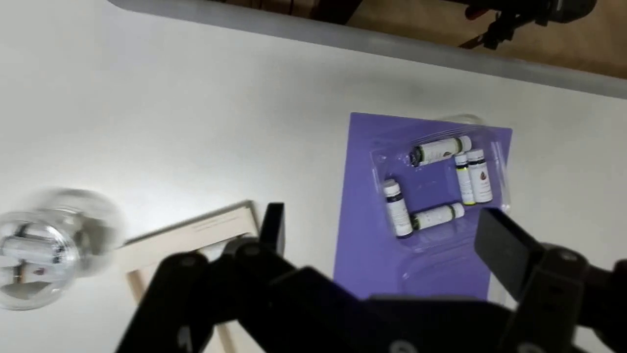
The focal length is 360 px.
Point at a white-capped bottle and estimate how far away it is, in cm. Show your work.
Pixel: (460, 157)
Opposite edges: (459, 154), (469, 205)
Size in pixels = √((469 - 459)² + (205 - 154)²) = 52 px
True size ≈ 8.1 cm
Depth = focal length · true size / size in pixels = 360 · 8.1 / 52 = 56.1 cm
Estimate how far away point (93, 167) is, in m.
0.48
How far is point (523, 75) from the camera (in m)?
0.56
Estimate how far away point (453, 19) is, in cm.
125.2
